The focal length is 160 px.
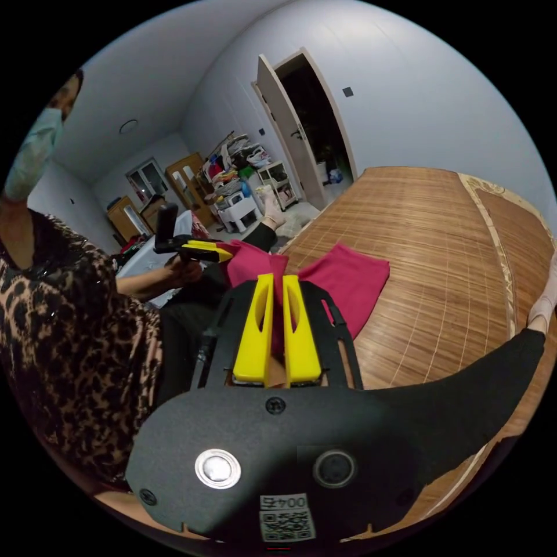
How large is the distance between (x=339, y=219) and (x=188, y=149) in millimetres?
6065

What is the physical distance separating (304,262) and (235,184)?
2.69 metres

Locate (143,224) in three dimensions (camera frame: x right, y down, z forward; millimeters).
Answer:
(-3618, -1567, 3341)

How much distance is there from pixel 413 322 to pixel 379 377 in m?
0.17

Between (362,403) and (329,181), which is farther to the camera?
(329,181)

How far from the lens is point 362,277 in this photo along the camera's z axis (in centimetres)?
45.8

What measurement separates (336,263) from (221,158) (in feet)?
11.73

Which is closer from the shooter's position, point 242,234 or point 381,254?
point 381,254

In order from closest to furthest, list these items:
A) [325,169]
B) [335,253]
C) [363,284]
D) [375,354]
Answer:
[375,354] → [363,284] → [335,253] → [325,169]

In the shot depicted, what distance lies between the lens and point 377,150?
4.549ft

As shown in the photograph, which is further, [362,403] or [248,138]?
[248,138]

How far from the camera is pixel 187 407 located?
43 millimetres

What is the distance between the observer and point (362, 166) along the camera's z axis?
5.628 feet

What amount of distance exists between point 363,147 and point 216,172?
2807mm

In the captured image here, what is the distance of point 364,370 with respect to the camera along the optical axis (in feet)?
0.99

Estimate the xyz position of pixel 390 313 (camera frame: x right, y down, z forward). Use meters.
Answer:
(0.301, 0.081, 0.363)

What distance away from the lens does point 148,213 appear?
3360 mm

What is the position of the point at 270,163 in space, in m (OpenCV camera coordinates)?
(-0.114, -2.160, 2.495)

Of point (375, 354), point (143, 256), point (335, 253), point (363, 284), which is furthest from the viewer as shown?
point (143, 256)

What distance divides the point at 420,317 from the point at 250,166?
10.542ft

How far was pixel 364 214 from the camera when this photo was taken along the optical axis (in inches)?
27.99

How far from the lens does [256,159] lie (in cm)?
239.7

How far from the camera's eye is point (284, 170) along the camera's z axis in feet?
8.59
